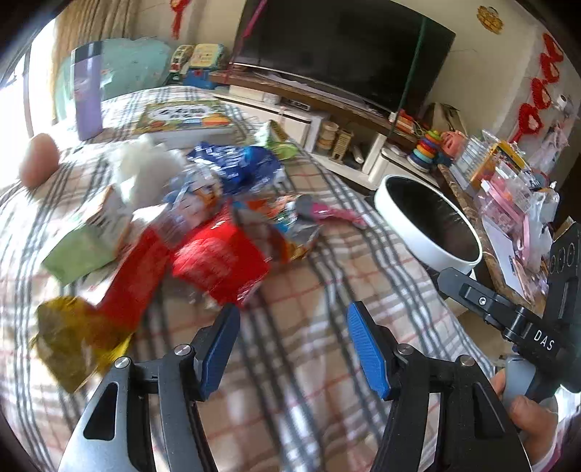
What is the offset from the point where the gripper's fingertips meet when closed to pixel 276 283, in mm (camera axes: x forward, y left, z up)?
(41, 13, 8)

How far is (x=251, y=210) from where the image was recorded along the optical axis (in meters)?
0.178

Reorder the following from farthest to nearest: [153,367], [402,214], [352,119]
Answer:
1. [352,119]
2. [402,214]
3. [153,367]

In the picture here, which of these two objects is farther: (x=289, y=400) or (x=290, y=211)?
(x=290, y=211)

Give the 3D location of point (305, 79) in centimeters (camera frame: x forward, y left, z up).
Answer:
(104.9, -6.3, 96.4)

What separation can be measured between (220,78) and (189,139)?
109.9 cm

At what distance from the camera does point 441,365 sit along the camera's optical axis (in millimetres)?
64

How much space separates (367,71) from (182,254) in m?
1.299

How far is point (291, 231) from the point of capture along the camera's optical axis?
0.185 meters

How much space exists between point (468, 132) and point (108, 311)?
72.38 inches

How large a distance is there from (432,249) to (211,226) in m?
0.225

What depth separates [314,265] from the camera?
0.635ft

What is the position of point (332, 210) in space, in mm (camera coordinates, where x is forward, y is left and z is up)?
(235, -39, 40)

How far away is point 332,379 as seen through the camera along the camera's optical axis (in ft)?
0.441

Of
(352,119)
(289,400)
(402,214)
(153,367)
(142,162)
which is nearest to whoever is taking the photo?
(153,367)

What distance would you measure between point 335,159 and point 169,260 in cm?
128.8

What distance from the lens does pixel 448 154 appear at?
94.2 cm

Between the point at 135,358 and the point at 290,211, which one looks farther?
the point at 290,211

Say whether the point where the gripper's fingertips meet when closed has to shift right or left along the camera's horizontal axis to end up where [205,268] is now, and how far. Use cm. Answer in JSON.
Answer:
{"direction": "left", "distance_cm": 5.0}

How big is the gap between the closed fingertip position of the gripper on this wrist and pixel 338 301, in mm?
58

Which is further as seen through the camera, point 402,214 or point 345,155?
point 345,155

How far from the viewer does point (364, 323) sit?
0.312ft

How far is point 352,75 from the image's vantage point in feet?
3.084

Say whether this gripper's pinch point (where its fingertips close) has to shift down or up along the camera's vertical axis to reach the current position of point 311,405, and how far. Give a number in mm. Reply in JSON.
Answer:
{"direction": "down", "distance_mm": 64}

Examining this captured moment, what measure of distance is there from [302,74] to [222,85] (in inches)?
18.97

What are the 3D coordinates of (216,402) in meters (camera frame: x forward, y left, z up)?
(0.105, 0.045, -0.090)

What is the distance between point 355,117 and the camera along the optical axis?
3.113ft
